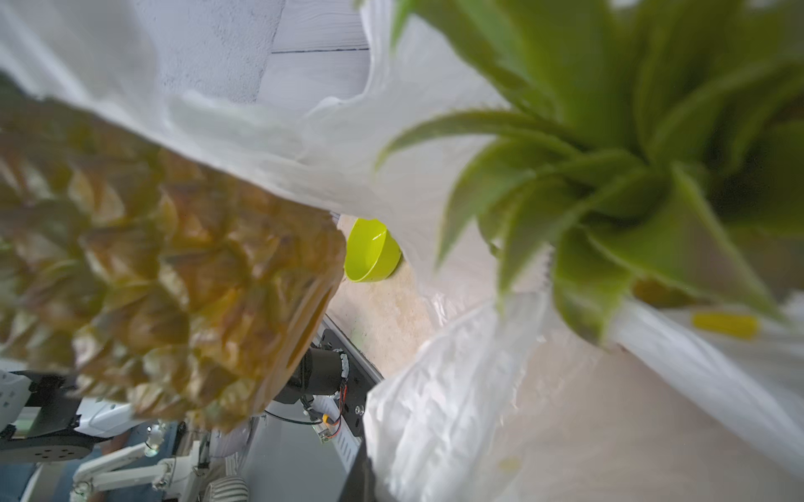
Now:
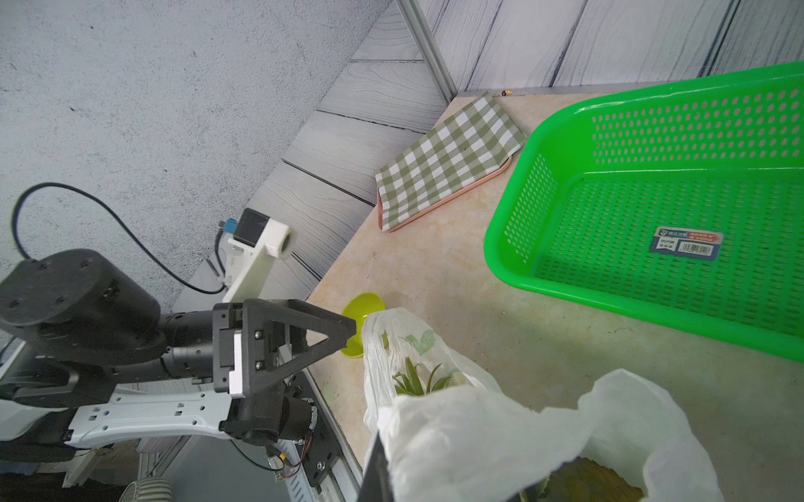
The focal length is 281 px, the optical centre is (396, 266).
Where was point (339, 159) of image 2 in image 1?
[314, 102]
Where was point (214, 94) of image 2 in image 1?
[162, 67]
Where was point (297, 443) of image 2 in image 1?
[334, 398]
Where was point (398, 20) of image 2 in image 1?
out of view
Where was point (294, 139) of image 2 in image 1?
[259, 94]
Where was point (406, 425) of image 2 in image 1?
moved
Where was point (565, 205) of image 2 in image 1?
out of view
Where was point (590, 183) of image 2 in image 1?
out of view
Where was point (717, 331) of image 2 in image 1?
out of view
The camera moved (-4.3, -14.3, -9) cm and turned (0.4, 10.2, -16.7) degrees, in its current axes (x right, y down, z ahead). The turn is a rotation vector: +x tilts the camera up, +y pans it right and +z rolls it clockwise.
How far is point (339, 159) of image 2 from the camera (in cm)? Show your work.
In image 1: (314, 102)
Lens distortion: small, but non-square pixels can throw off triangulation
Depth by eye ~ 67.0 cm
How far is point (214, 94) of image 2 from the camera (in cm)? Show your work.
In image 1: (162, 67)
Lens distortion: small, but non-square pixels can throw off triangulation
Depth by eye ~ 51.0 cm
